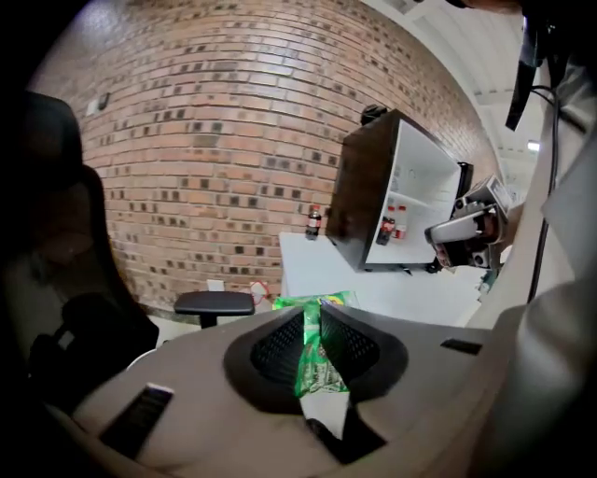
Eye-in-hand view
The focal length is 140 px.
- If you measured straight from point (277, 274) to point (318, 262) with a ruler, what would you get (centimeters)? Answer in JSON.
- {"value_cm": 37.7}
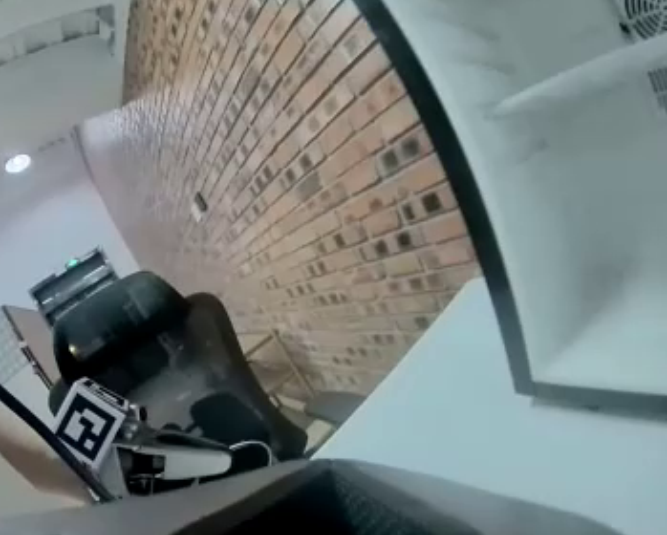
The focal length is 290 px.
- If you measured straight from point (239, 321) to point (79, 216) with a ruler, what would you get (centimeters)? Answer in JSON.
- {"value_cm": 496.6}
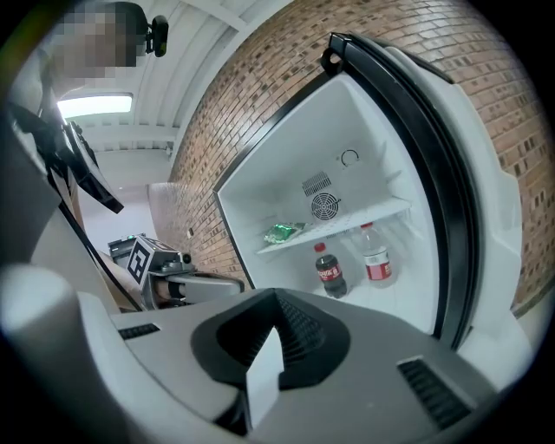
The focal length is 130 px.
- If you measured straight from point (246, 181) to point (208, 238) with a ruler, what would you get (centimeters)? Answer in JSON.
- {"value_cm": 107.4}
